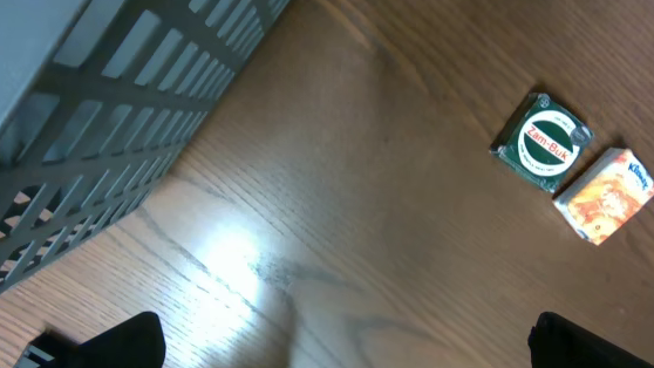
Check whether the dark green box seen at (x=540, y=143) sits less than 100 mm away from the jaw tips.
no

Check whether the orange box seen at (x=607, y=195) sits less than 100 mm away from the jaw tips.
no

